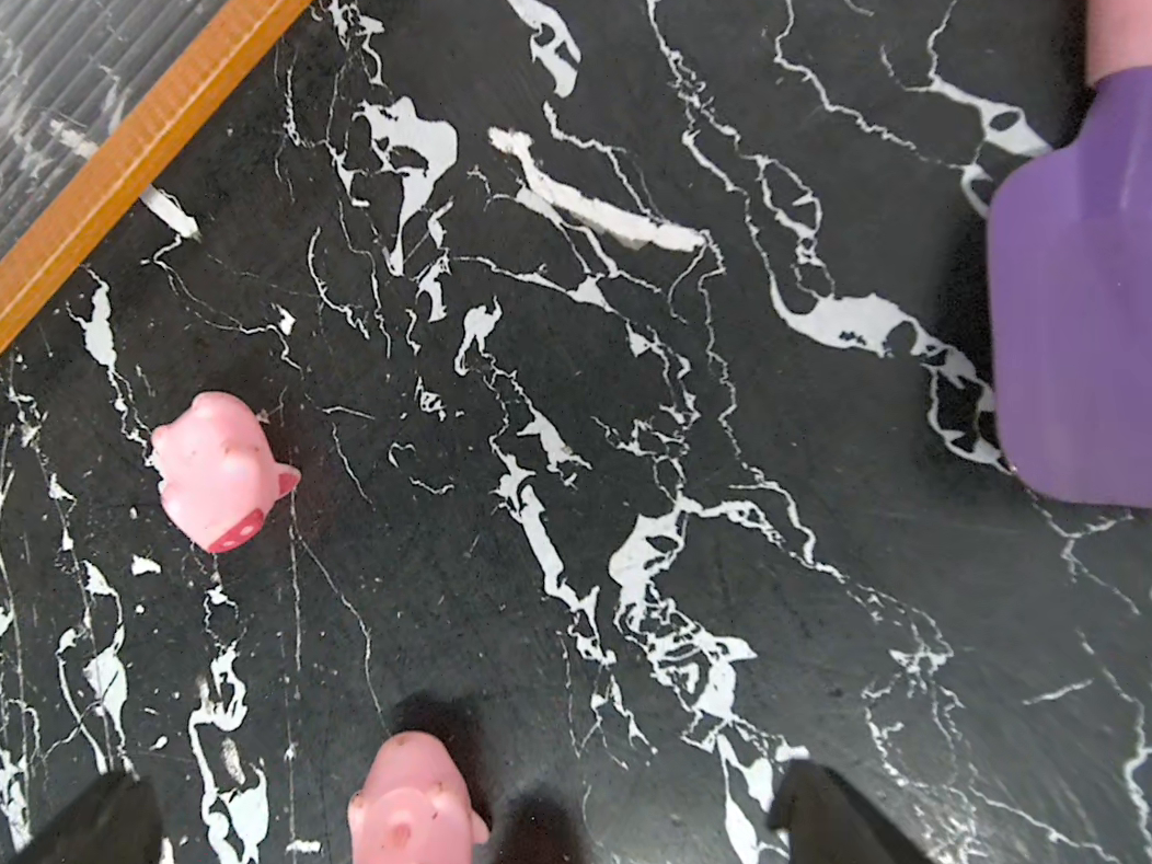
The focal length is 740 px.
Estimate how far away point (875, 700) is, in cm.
18.5
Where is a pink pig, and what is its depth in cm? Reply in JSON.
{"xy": [210, 452], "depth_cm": 21.0}
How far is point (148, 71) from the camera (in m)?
0.269
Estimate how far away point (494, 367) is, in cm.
22.3
